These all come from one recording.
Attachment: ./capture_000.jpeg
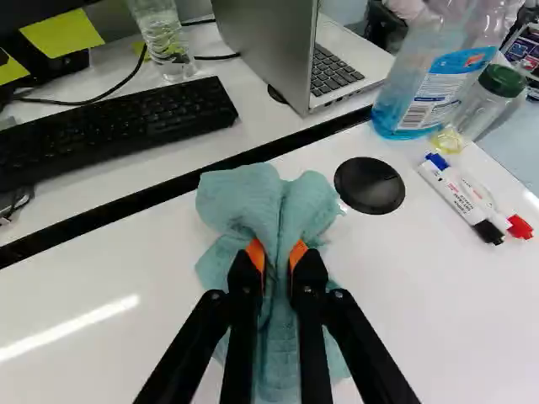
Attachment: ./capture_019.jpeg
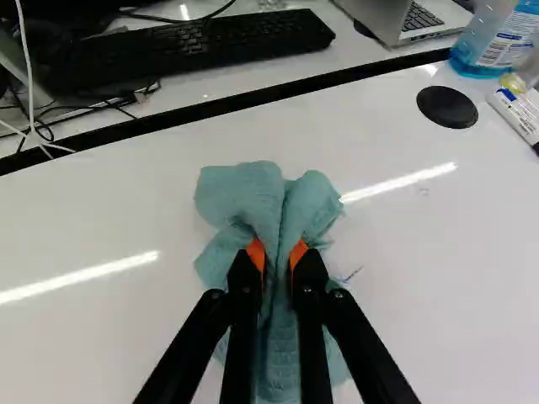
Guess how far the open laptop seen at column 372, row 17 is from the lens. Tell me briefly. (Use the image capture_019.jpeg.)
The camera is 34.0 cm from the open laptop seen at column 372, row 17.

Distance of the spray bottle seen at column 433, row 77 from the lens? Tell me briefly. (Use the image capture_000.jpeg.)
21.3 cm or so.

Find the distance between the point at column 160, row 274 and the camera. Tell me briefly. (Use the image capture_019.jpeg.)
Approximately 20.4 cm.

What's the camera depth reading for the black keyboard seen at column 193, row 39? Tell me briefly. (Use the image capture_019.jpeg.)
It's about 30.7 cm away.

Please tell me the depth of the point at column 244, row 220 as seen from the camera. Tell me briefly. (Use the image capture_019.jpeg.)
It's 14.5 cm away.

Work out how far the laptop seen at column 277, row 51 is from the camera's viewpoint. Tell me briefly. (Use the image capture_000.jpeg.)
Around 27.4 cm.

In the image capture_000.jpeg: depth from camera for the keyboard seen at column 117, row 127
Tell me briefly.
It's roughly 26.9 cm from the lens.

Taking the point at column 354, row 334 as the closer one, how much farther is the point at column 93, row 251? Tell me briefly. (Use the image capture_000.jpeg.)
Something like 12.5 cm.

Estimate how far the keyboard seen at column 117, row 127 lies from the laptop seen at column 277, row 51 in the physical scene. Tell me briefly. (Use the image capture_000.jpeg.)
Approximately 24.2 cm.

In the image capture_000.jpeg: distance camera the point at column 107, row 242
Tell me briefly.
23.0 cm from the camera.

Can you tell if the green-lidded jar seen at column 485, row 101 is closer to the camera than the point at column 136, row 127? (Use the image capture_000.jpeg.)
Yes

